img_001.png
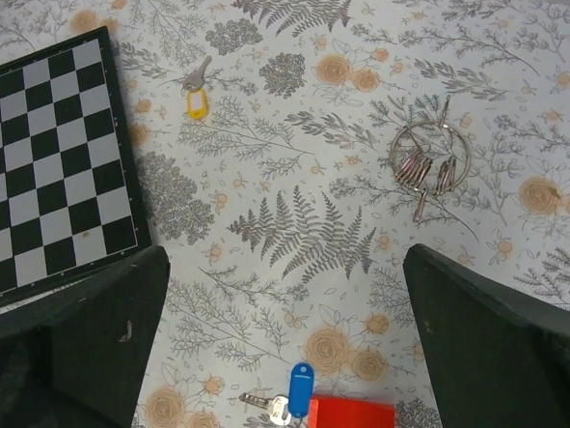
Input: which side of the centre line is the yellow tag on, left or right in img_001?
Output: Left.
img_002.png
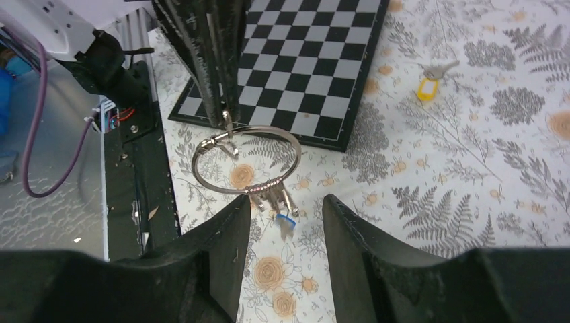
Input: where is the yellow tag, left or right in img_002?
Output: Right.
